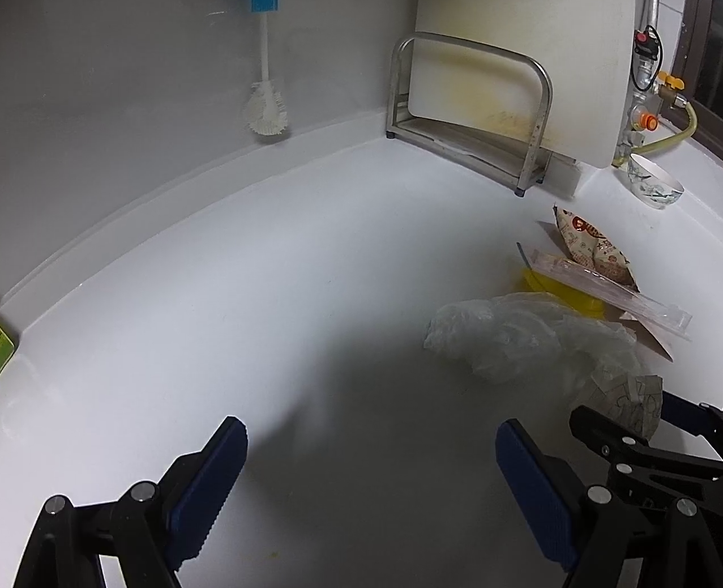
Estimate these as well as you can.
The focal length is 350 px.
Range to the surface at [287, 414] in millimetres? 184 mm.
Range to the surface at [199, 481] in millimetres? 72 mm.
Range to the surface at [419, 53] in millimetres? 367 mm.
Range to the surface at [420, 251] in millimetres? 284 mm.
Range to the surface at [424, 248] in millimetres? 288 mm.
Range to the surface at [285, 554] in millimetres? 130 mm.
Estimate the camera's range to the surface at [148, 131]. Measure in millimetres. 247 mm.
